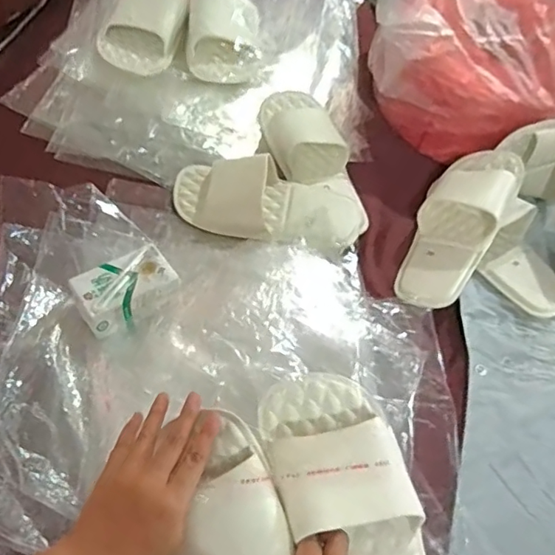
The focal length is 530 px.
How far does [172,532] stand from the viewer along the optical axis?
1.156ft

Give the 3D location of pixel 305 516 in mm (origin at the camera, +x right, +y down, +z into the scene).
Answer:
(22, 183, 388)

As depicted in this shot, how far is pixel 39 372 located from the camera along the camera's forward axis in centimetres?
52.2

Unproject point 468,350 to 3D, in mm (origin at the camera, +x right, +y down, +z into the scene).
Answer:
(225, 92, 659)

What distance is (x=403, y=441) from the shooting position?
0.552m

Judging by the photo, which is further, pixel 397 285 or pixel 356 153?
pixel 356 153

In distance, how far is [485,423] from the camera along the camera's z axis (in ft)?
1.997

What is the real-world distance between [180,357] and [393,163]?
17.09 inches

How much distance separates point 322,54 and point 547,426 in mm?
603

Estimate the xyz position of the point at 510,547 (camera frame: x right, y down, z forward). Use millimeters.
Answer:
(236, 276, 536)

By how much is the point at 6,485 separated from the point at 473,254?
58.2cm

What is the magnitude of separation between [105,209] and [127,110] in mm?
157

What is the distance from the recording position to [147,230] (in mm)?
657

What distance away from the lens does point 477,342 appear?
0.664 meters

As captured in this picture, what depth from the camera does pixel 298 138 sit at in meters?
0.729

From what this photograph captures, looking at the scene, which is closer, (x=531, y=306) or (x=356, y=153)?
(x=531, y=306)

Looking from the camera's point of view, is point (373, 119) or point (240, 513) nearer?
point (240, 513)

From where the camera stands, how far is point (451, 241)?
70.4cm

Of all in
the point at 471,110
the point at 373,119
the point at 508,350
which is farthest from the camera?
the point at 373,119

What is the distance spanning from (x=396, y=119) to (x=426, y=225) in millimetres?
189

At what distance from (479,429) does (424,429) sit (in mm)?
96

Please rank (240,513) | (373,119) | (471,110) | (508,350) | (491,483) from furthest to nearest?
(373,119)
(471,110)
(508,350)
(491,483)
(240,513)

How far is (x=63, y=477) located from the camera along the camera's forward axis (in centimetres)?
47.2
